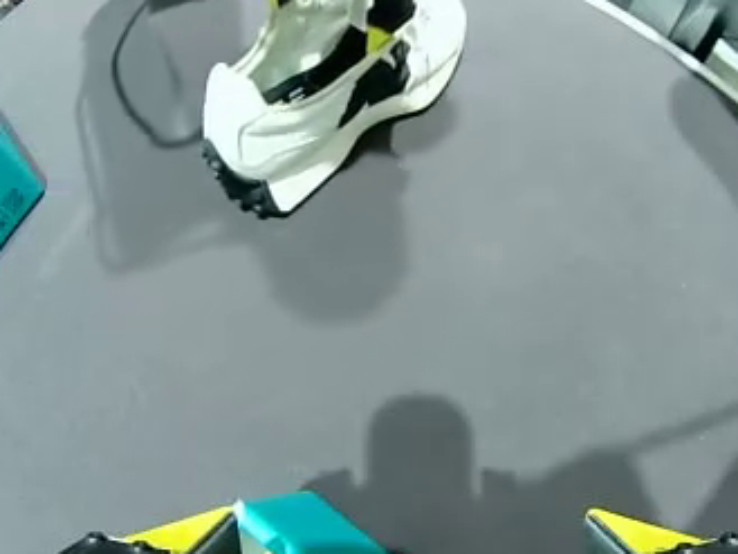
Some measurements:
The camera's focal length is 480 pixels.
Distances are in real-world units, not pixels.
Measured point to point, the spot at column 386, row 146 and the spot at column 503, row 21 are 0.236 m apart.
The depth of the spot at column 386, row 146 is 0.396 m.
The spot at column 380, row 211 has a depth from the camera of 0.371 m.
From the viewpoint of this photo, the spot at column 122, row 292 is 0.357 m away.
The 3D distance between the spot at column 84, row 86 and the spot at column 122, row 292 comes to 0.311 m.
